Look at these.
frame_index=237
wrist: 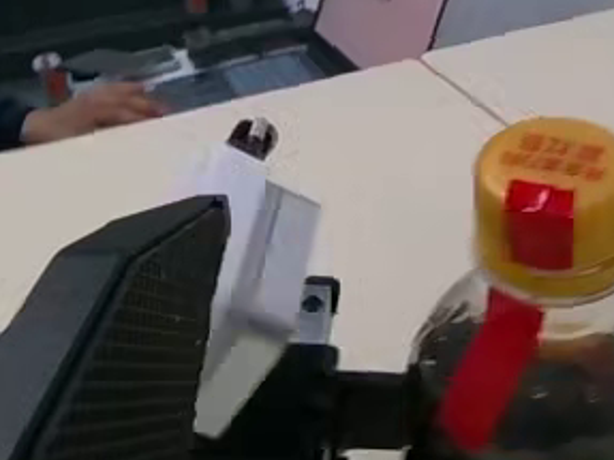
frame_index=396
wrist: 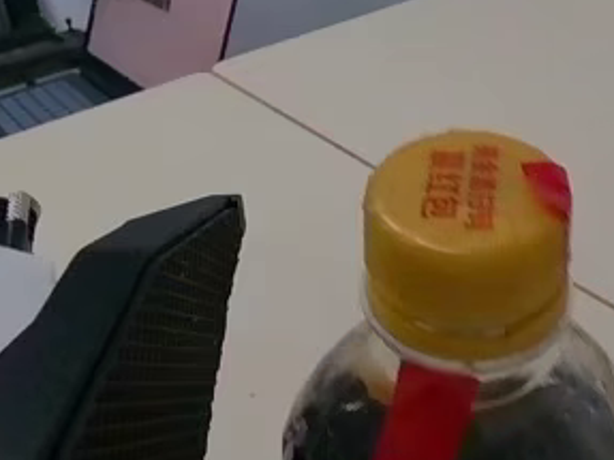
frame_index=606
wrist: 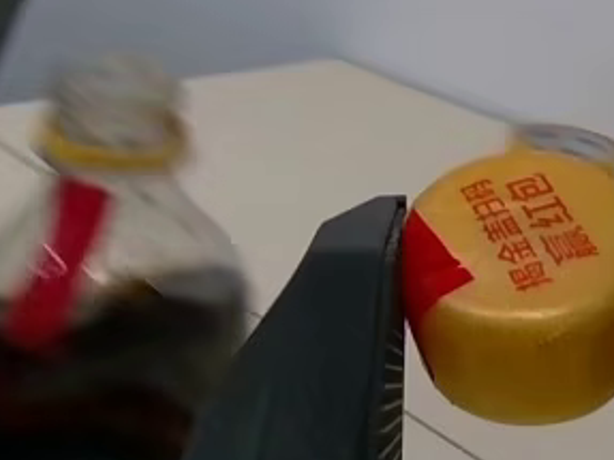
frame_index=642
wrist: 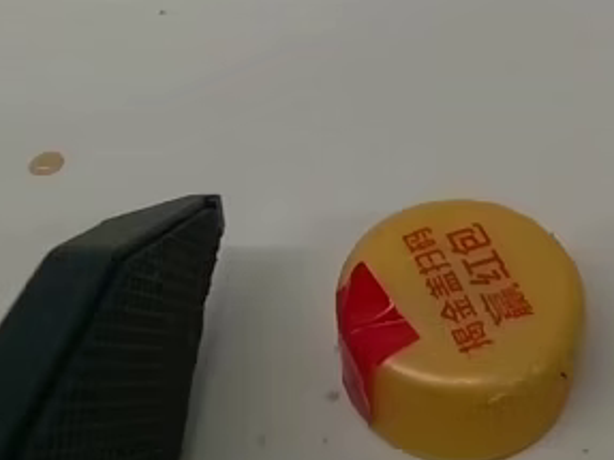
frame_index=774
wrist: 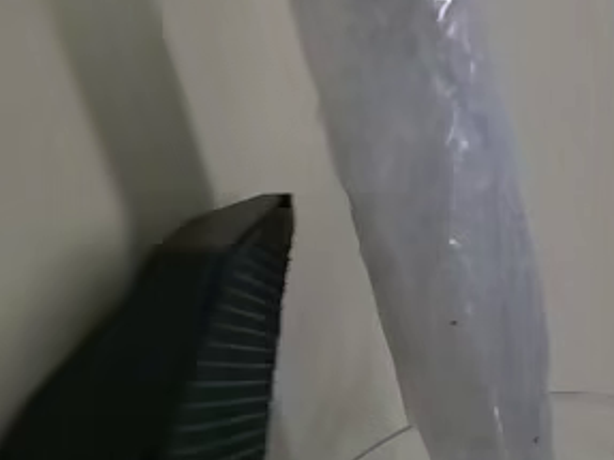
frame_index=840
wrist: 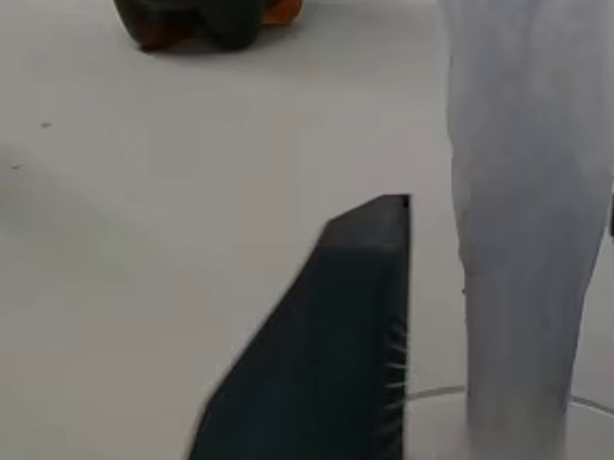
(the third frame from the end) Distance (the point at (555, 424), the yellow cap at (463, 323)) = 1.8 cm
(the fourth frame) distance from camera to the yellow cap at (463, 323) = 9.3 cm
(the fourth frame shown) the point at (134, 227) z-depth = 8.5 cm
